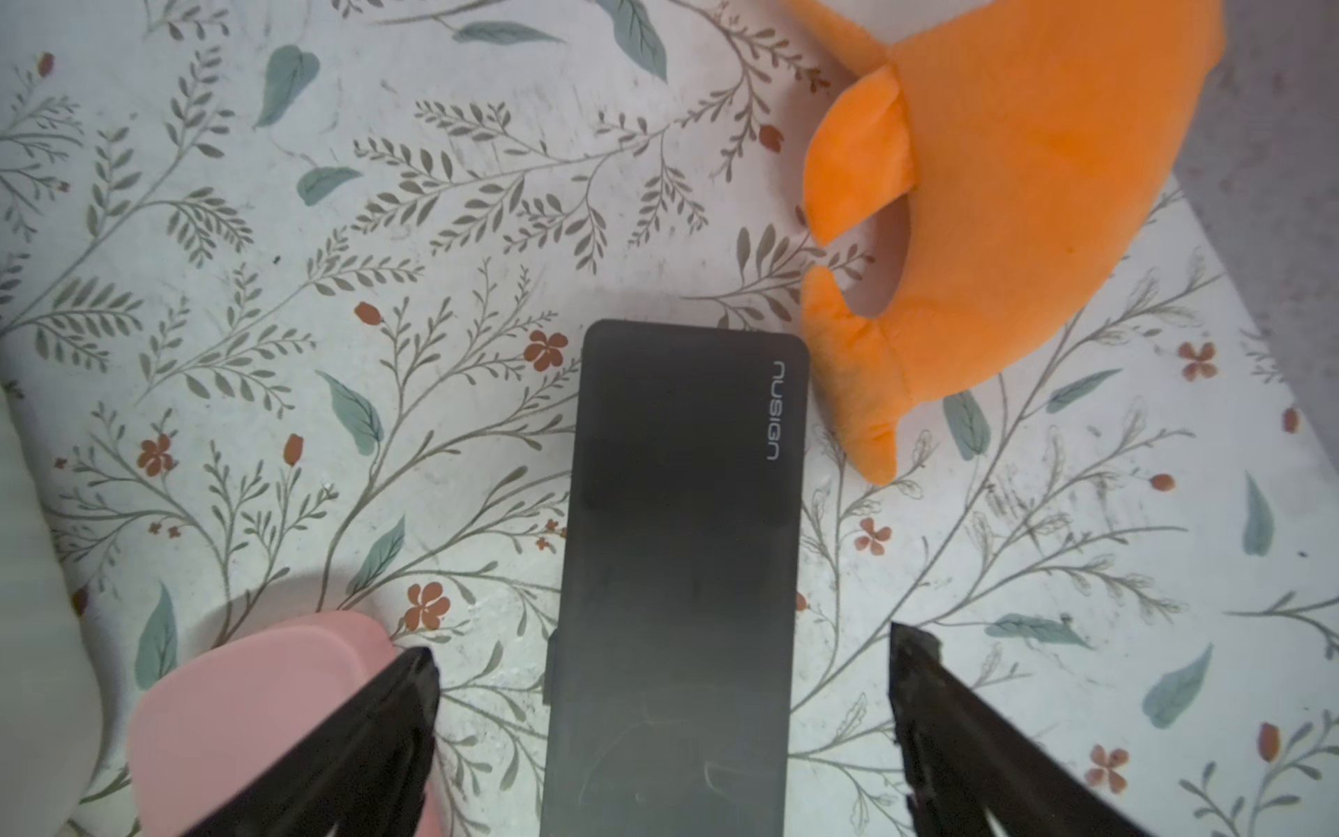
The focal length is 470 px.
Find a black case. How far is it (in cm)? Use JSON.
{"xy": [667, 690], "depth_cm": 13.7}
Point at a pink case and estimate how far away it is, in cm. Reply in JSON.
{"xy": [216, 722], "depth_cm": 15.2}
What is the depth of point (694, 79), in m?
0.172
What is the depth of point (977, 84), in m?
0.118
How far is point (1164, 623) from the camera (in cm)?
15.9
